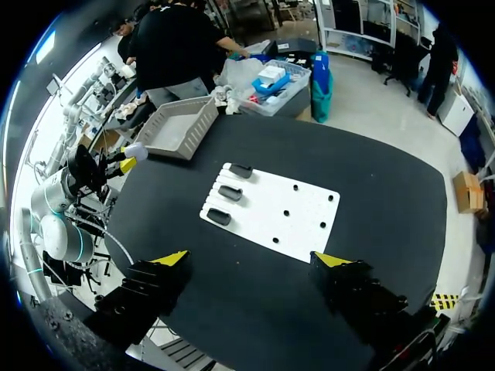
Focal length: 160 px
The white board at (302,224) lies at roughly 318 mm from the camera.
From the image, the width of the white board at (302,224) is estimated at 157 mm.
